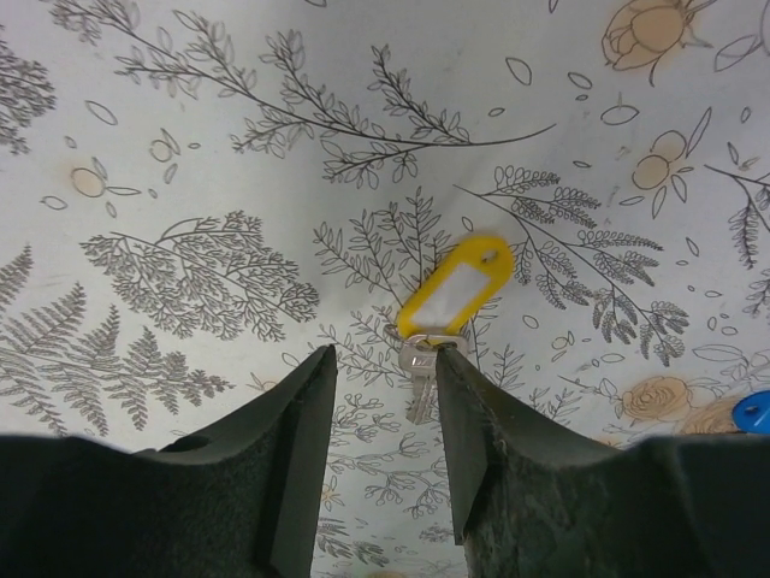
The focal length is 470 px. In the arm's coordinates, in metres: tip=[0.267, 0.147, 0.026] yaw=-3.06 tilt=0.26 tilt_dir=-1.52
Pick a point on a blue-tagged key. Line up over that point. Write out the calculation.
Blue-tagged key: at (752, 410)
Spot straight below the gripper: (387, 314)
Error right in the image ≈ 0.152 m
Error up in the image ≈ -0.053 m
Image right, in the arm's axes = (cos(yaw), sin(yaw)) = (cos(-3.06), sin(-3.06)) = (-0.997, -0.082)
Image up, in the arm's axes = (-sin(yaw), cos(yaw)) = (0.082, -0.997)
Move = error right × image right + error up × image up = 0.152 × (-0.997, -0.082) + (-0.053) × (0.082, -0.997) = (-0.156, 0.040) m
Target = tip + move = (0.267, 0.147) + (-0.156, 0.040) = (0.111, 0.187) m
Length of the move = √((-0.156)² + 0.040²) = 0.161 m
Lined up to begin with (within 0.02 m)? 0.161 ≥ 0.02, so no
